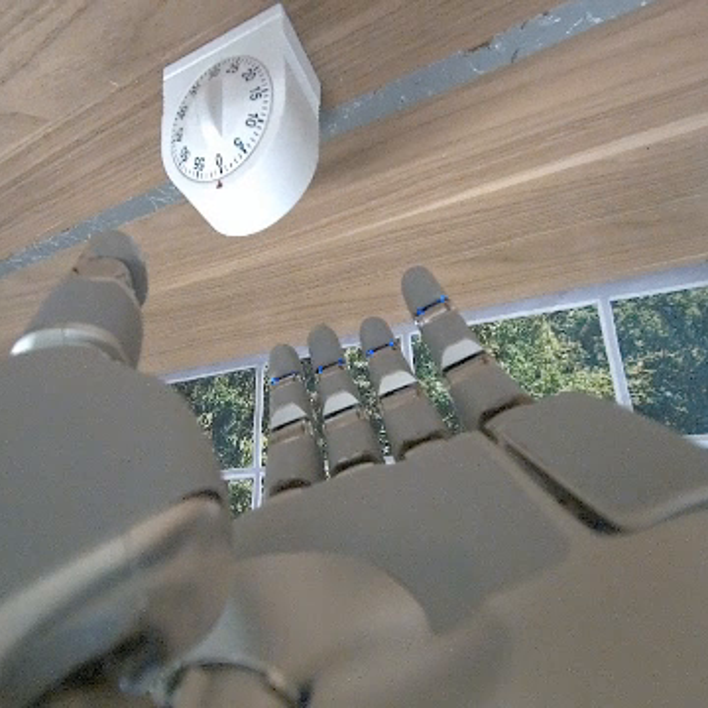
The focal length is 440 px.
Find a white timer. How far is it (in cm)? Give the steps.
Location: (240, 85)
Endpoints: (203, 48), (286, 214)
Apparent size = √((286 - 203)² + (214 - 48)²) = 186 px
Real size ≈ 9.6 cm
Distance = focal length · real size / apparent size = 440 · 9.6 / 186 = 22.7 cm
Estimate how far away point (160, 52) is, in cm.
24.7
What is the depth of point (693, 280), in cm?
41.6
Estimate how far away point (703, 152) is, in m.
0.301
